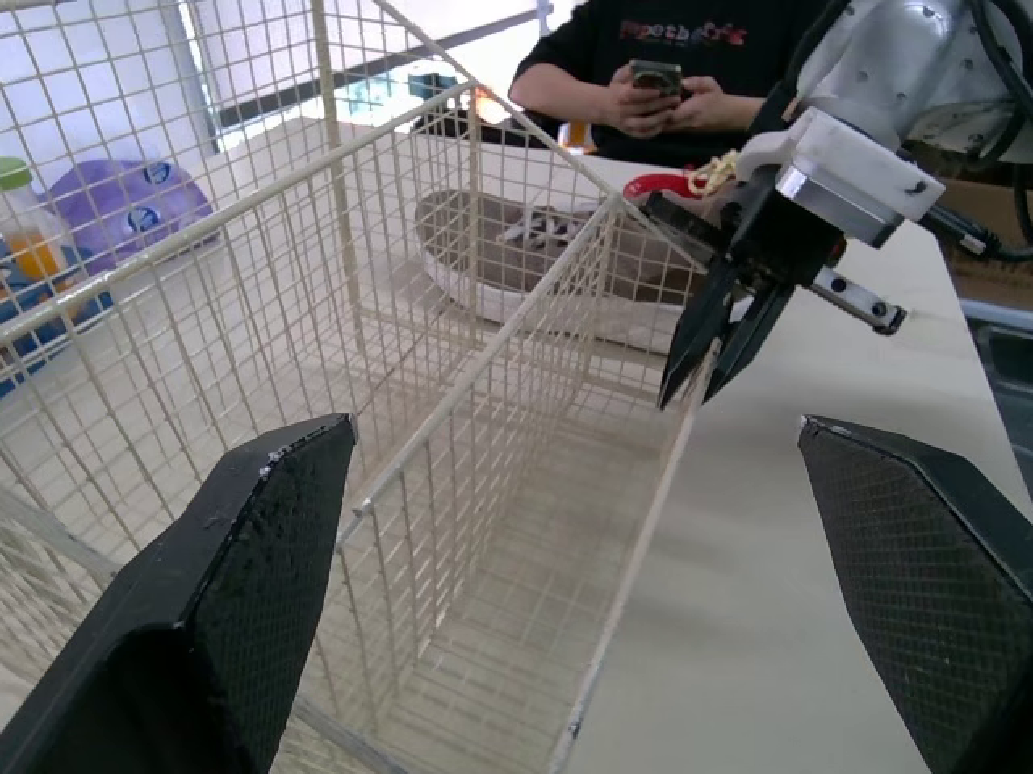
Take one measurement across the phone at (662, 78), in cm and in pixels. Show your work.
True size ≈ 6.4 cm
Edges: (633, 74), (679, 81)
Apparent size = √((679 - 633)² + (81 - 74)²) = 47 px
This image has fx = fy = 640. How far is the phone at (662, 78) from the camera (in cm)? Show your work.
Depth = focal length × true size / apparent size = 640 × 6.4 / 47 = 87.1 cm
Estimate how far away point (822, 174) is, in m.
0.210
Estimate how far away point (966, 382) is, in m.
0.428
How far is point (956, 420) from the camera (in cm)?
39.7
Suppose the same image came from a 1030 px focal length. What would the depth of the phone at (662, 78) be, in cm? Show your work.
Depth = focal length × true size / apparent size = 1030 × 6.4 / 47 = 140.3 cm
